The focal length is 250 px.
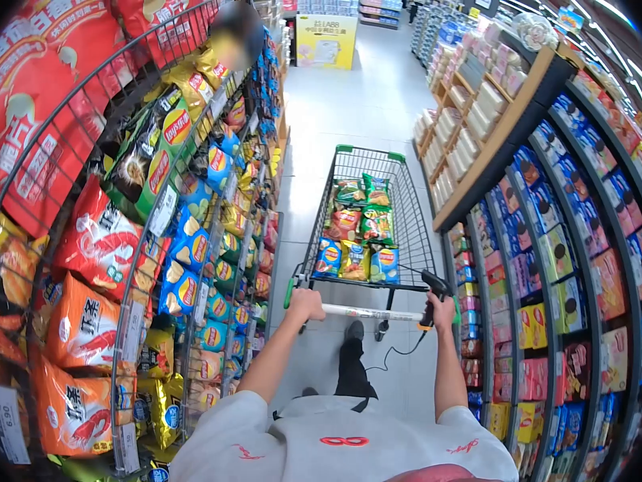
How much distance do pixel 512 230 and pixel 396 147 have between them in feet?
5.12

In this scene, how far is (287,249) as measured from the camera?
68.23 inches

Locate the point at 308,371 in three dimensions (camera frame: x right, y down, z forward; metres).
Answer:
(-0.074, 0.805, 1.373)

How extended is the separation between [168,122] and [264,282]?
1.12 meters

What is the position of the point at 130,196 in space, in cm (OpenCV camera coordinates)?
(-29.6, -7.0, 29.6)

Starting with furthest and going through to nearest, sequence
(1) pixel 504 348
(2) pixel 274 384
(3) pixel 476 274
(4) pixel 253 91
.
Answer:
(3) pixel 476 274 > (1) pixel 504 348 > (4) pixel 253 91 > (2) pixel 274 384

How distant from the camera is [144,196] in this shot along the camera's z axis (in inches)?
12.62

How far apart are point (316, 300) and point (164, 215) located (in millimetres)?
425

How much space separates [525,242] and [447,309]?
810 mm

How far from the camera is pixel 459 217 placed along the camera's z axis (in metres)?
1.61

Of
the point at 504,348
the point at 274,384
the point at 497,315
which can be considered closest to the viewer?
the point at 274,384

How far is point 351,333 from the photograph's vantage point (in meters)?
1.45

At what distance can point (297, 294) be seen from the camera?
0.63 m

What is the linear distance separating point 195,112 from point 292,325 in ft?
1.77

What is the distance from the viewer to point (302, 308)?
566 millimetres

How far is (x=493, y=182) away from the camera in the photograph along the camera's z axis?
1226mm

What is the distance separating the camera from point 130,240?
0.30 m

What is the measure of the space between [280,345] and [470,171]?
151.1cm

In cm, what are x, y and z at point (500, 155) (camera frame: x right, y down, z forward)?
(100.3, -47.8, 105.4)

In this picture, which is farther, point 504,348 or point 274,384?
point 504,348

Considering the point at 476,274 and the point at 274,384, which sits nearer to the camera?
the point at 274,384

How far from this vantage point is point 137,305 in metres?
0.30

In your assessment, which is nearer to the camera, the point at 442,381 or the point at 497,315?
the point at 442,381
